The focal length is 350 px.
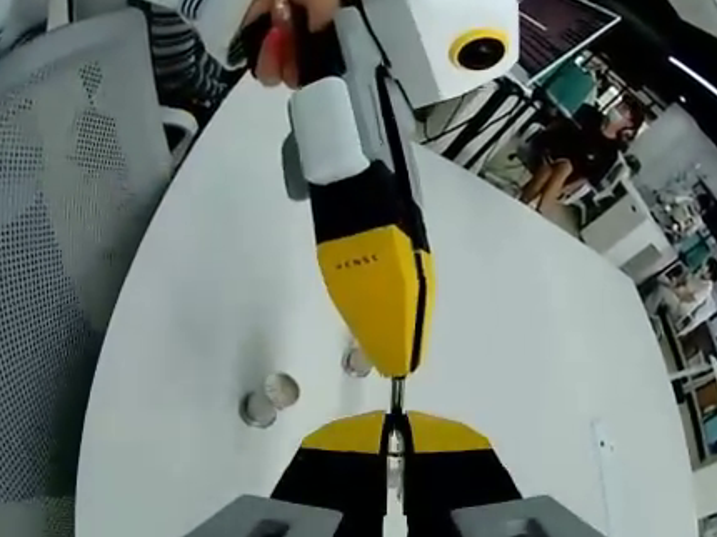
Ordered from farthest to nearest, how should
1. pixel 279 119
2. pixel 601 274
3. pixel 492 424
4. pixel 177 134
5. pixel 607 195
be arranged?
1. pixel 607 195
2. pixel 601 274
3. pixel 177 134
4. pixel 279 119
5. pixel 492 424

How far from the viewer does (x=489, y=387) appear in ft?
1.09

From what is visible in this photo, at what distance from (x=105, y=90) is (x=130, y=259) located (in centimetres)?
14.0

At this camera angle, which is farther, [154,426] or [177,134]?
[177,134]

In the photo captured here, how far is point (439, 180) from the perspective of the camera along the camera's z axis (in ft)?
1.70

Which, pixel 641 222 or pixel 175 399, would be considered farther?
pixel 641 222

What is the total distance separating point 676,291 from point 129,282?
436.2cm

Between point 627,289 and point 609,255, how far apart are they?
264.7 cm

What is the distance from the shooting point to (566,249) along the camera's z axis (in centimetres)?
65.0

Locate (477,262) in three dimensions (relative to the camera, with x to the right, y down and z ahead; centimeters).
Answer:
(15.7, -0.7, 44.7)

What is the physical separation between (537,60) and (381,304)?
0.64 metres

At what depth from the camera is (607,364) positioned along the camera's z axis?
1.626 feet

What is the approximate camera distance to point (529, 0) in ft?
1.92

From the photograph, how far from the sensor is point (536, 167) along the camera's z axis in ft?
6.54

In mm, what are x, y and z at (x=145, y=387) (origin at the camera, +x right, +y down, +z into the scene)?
(-138, 78, 189)

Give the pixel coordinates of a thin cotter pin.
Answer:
(394,437)

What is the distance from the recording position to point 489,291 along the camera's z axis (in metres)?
0.42

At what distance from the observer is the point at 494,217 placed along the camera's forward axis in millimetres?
545
